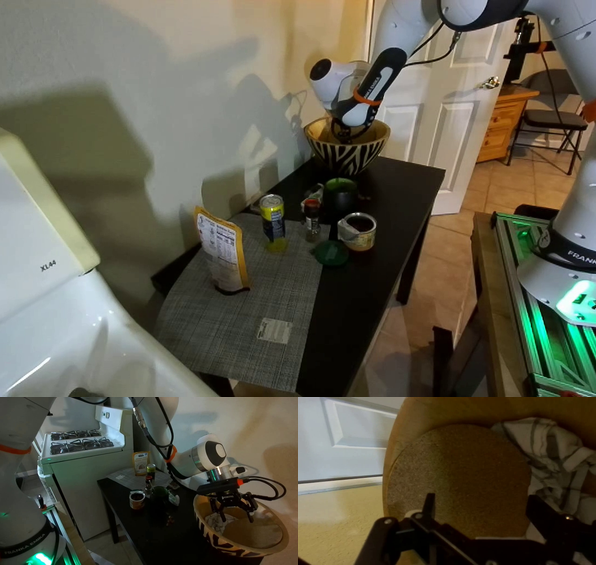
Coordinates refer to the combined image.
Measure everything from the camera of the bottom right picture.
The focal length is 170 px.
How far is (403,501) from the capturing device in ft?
0.67

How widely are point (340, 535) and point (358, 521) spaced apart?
53 mm

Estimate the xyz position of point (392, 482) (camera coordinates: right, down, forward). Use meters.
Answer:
(-0.065, 0.001, 0.200)

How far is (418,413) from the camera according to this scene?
0.18 metres

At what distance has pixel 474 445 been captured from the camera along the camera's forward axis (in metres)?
0.20

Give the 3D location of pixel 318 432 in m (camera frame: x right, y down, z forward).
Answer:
(-0.441, -0.170, 0.584)

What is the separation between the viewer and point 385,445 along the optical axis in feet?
2.48

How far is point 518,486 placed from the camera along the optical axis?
218 millimetres

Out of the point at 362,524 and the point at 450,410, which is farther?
the point at 362,524

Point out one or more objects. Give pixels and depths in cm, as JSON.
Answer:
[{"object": "coaster", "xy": [458, 467], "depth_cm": 20.6}]

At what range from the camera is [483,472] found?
21.0 cm

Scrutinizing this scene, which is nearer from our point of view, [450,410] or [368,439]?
[450,410]

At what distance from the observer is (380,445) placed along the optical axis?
0.74 m

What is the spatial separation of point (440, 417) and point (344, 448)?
581 mm

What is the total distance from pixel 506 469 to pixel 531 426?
0.196 feet

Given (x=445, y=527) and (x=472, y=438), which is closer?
(x=445, y=527)

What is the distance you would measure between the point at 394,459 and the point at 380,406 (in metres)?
0.70

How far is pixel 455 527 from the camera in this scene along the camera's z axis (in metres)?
0.22
